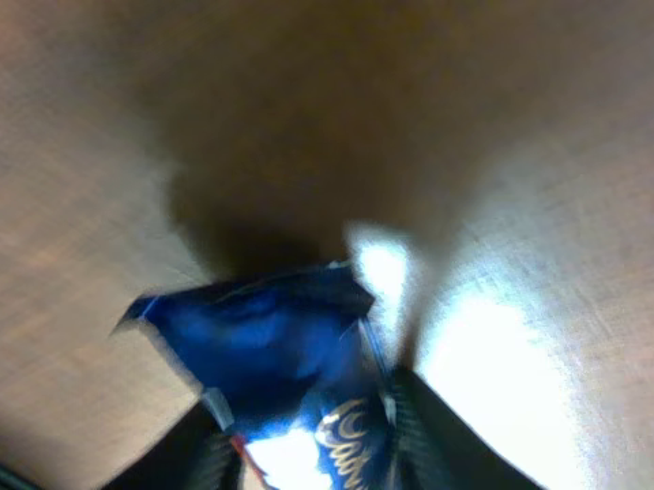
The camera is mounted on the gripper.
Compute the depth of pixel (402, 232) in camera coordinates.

2.8 inches

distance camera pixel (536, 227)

2.8 inches

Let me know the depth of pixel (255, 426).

2.6 inches

